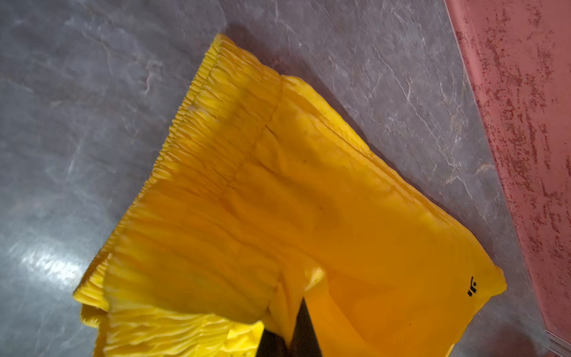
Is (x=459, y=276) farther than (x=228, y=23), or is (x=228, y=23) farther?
(x=459, y=276)

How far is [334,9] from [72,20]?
0.614 feet

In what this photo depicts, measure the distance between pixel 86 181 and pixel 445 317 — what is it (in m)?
0.431

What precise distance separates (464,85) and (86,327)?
0.444m

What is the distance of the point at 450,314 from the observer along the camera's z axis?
318mm

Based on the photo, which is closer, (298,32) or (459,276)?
(298,32)

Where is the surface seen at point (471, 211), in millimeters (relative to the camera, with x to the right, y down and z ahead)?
(287, 48, 341)

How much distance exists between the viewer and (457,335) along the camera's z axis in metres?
0.326

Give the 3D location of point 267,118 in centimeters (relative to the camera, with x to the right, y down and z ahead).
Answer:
(-1.4, -4.4, 17.4)

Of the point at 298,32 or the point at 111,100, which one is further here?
the point at 298,32

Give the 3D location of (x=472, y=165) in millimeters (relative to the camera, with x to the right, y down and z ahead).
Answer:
(269, -18, 319)

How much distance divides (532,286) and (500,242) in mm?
220

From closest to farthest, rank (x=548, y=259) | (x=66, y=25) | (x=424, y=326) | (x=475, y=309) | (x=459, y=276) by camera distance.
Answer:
(x=66, y=25) → (x=424, y=326) → (x=459, y=276) → (x=475, y=309) → (x=548, y=259)

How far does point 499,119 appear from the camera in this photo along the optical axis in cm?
32.1

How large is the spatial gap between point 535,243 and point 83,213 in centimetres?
69.8

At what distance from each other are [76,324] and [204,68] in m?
0.192

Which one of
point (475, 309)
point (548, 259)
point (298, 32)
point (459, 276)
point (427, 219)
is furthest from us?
point (548, 259)

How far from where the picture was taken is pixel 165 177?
0.482ft

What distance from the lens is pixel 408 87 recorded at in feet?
0.803

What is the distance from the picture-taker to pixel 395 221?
0.250 m

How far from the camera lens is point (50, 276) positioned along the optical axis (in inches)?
5.89

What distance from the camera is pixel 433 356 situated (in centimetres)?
29.9

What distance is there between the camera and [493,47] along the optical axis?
0.267 meters
